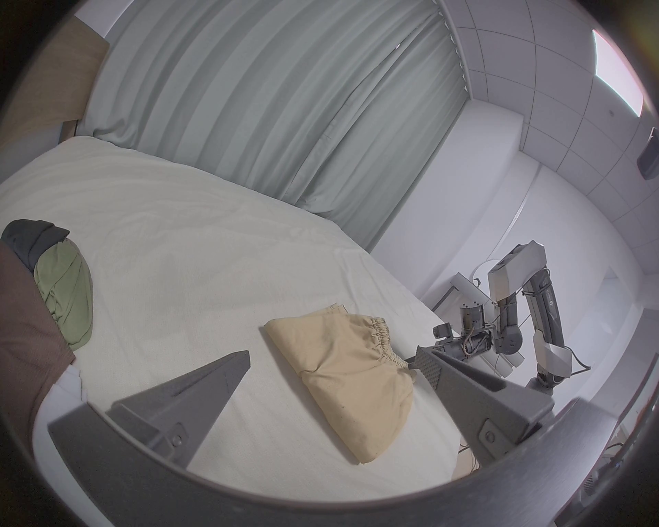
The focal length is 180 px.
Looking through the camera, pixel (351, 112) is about 39.3 in away.
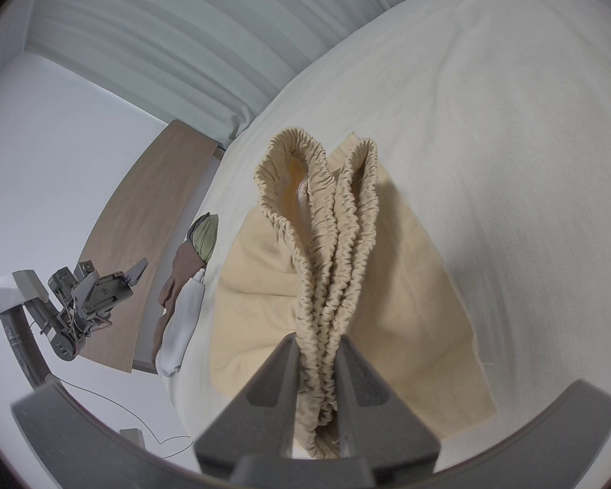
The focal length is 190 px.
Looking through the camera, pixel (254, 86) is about 36.1 in away.
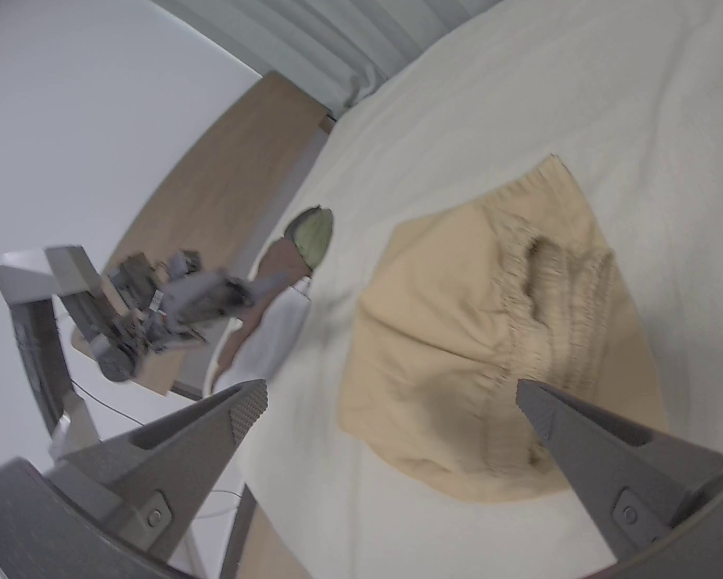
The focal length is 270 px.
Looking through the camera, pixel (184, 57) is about 35.8 in away.
